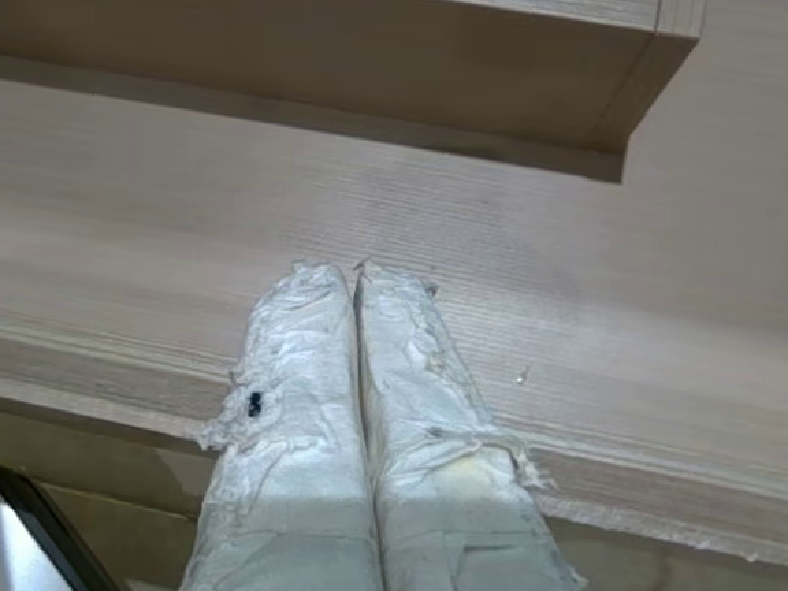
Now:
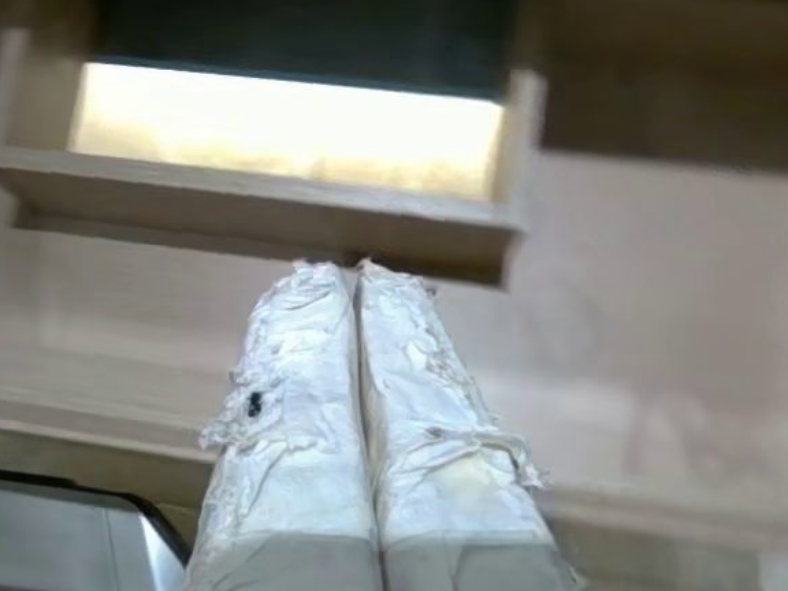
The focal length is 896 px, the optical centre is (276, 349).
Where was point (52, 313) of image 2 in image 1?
out of view
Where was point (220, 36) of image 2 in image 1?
out of view
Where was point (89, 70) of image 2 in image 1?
out of view
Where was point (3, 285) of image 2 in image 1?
out of view
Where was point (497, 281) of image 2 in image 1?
[610, 166]
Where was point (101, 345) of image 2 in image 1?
out of view
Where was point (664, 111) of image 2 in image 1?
out of view
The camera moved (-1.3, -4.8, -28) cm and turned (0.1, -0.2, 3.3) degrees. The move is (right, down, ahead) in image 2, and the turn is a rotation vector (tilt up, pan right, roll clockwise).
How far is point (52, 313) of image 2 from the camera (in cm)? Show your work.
Same point in image 1: out of view, so can't triangulate
Estimated depth ≈ 78.3 cm
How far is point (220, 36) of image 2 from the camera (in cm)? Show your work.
Same point in image 1: out of view, so can't triangulate
Estimated depth ≈ 84.9 cm
